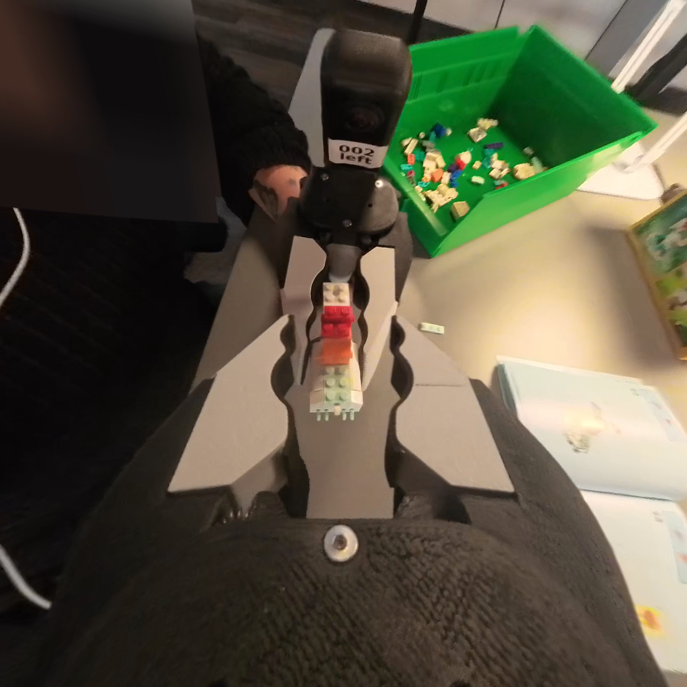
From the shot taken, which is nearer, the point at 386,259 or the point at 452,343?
the point at 386,259

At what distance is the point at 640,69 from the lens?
187.1 cm

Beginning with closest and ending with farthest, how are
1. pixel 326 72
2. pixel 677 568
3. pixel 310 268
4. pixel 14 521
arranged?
pixel 326 72 → pixel 310 268 → pixel 14 521 → pixel 677 568

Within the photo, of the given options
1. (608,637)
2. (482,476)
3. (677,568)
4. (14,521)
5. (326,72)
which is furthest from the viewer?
(677,568)

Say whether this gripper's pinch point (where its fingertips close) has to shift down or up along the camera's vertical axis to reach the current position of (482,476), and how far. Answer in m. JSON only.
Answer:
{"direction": "down", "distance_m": 0.043}

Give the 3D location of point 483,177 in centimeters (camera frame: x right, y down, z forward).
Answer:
(19.9, -23.7, 41.0)

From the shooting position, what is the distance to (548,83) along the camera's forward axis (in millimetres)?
391

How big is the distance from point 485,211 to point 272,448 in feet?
1.009

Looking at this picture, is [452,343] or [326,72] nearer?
[326,72]

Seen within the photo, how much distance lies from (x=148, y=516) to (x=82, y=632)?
0.017 meters

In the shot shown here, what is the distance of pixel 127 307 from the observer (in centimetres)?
23.5

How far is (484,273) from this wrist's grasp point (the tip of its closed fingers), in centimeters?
27.3

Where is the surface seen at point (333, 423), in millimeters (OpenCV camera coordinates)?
(-9, 74, 267)

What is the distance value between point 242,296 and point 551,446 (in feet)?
1.077

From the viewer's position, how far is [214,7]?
1835mm

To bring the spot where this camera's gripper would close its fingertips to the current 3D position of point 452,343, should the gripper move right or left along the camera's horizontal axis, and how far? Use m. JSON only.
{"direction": "right", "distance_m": 0.119}

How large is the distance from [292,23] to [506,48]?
7.631 ft

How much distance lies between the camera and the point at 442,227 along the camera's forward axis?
29.9cm

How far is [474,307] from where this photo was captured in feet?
1.092

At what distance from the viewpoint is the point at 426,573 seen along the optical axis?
1.83 inches

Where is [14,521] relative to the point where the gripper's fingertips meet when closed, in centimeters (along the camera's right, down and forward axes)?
(-25.8, 15.3, 7.3)

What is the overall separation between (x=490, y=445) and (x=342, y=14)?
3.008m

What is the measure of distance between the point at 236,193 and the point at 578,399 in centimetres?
42.3

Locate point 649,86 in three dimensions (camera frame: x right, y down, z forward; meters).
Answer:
(1.235, -1.037, 1.164)

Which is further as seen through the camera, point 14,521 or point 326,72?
point 14,521

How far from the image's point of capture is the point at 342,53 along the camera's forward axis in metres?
0.133

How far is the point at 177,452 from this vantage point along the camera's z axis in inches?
2.77
